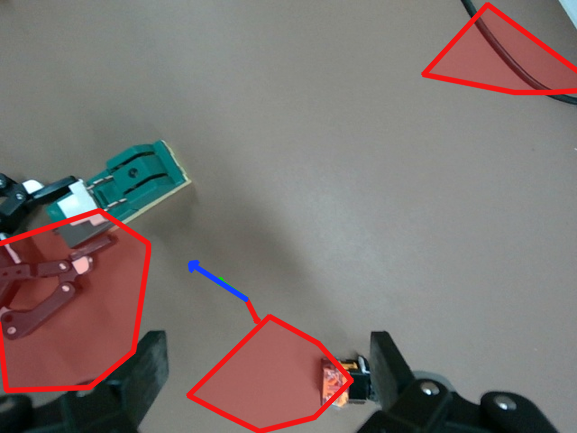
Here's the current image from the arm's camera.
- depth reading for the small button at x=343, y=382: 0.31 m
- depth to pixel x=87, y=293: 0.34 m
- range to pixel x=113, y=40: 0.33 m
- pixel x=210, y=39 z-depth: 0.34 m
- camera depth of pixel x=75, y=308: 0.34 m
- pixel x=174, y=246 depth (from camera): 0.34 m
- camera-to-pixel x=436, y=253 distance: 0.34 m
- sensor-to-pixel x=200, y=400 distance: 0.34 m
